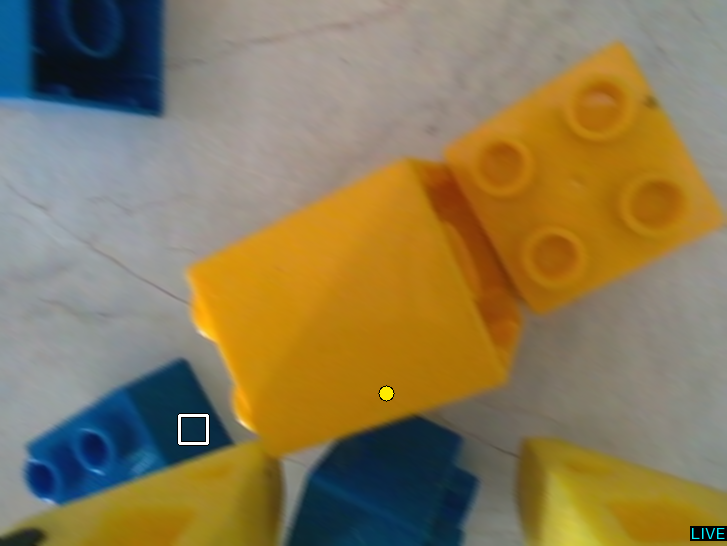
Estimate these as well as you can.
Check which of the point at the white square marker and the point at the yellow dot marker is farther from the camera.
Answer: point at the white square marker
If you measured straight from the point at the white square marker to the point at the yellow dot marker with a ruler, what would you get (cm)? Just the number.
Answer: 5.8
